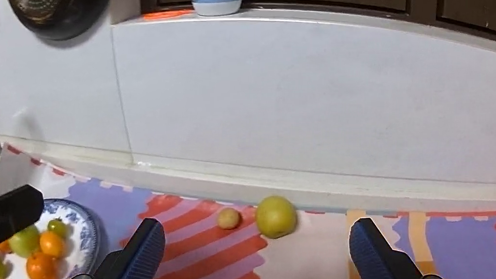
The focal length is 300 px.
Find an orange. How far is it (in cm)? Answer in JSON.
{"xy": [41, 268], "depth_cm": 24.6}
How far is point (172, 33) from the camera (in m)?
0.318
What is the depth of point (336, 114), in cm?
33.1
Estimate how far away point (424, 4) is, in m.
0.308
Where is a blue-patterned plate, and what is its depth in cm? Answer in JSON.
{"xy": [82, 242], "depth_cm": 31.5}
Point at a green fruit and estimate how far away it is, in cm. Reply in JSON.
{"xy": [23, 244], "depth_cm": 26.4}
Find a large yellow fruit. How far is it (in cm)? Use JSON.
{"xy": [275, 213], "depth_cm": 33.4}
